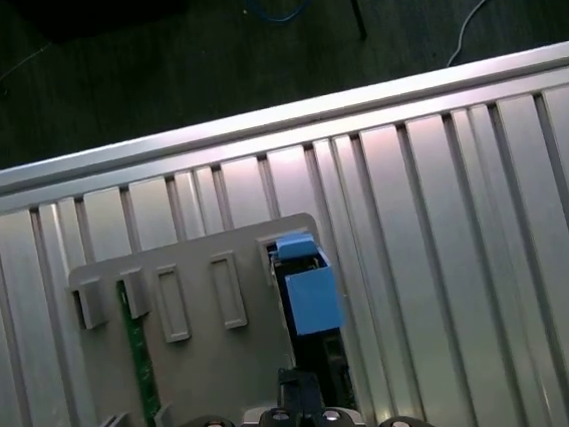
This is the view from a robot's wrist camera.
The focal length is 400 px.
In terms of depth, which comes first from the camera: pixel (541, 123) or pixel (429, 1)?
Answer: Should be pixel (541, 123).
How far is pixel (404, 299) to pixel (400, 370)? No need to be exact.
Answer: ~57 millimeters
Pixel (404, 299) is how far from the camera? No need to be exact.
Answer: About 325 millimeters.
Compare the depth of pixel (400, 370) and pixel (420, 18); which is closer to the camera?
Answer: Pixel (400, 370), it seems.
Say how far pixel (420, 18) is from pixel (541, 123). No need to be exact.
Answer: approx 1038 millimeters
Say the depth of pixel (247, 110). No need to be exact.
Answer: Roughly 1185 millimeters from the viewpoint.
